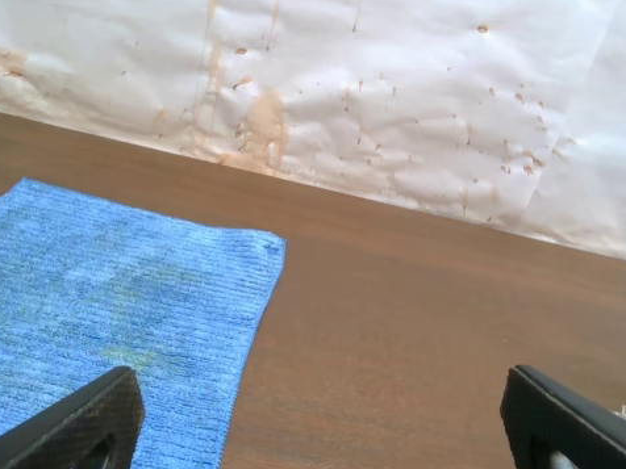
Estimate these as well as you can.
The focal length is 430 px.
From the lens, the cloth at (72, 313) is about 31.6 cm away.
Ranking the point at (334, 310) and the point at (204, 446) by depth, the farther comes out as the point at (334, 310).
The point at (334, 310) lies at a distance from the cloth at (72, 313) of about 21.2 cm.
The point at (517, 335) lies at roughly 41.4 cm from the camera.
